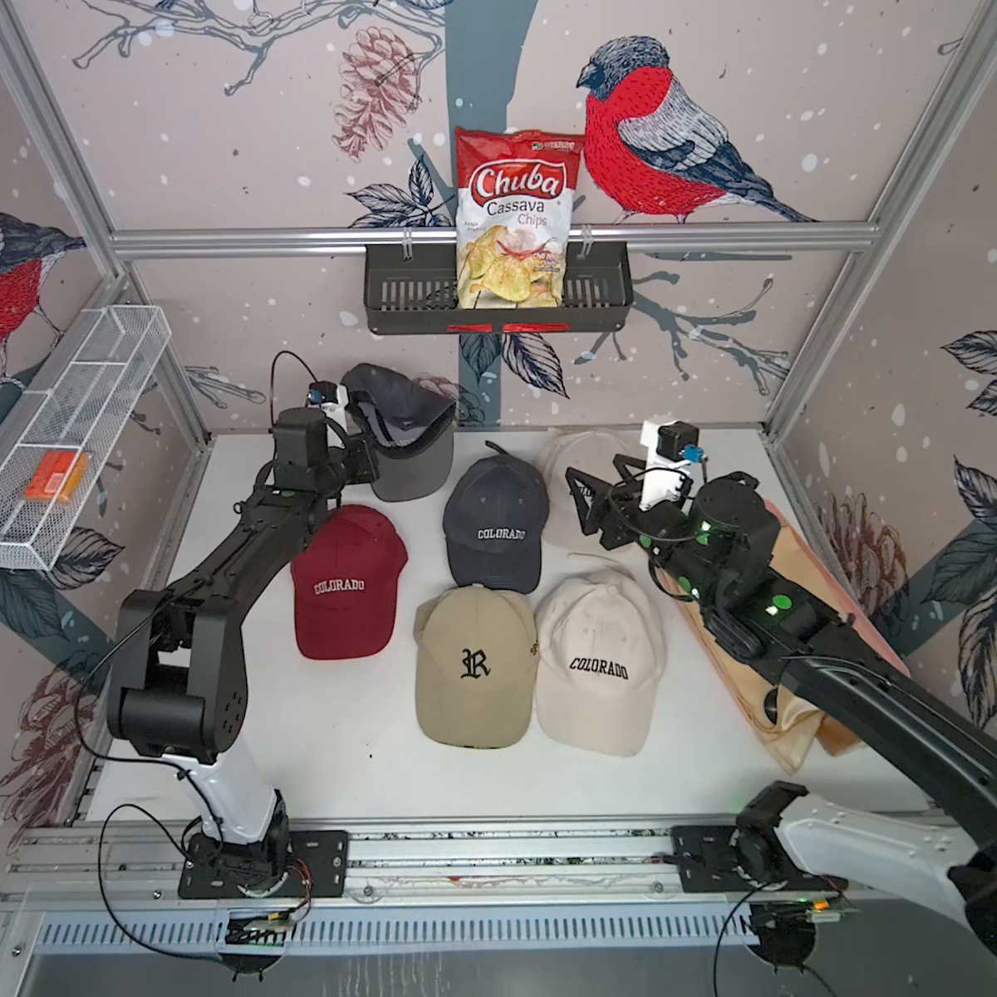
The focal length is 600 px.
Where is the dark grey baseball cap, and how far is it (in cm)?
(495, 505), 96.3 cm
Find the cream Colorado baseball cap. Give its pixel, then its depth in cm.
(602, 645), 86.7 cm
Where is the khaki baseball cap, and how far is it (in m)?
(476, 645), 0.855 m
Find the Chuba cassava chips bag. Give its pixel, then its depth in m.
(514, 189), 0.866 m
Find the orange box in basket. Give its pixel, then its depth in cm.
(56, 476), 72.7 cm
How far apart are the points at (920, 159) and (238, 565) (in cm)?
104.2
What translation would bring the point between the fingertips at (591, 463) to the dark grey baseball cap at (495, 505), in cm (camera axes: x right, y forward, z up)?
-9.7, 25.0, -6.1
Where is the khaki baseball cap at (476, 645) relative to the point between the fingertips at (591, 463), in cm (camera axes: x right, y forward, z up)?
-13.1, 14.2, -25.5
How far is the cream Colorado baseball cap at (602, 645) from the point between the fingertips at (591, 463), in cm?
30.5
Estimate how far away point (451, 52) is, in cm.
79.4
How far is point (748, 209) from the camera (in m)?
0.955
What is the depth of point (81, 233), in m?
0.912
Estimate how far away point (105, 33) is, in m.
0.763
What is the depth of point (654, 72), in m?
0.814
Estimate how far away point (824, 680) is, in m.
0.491
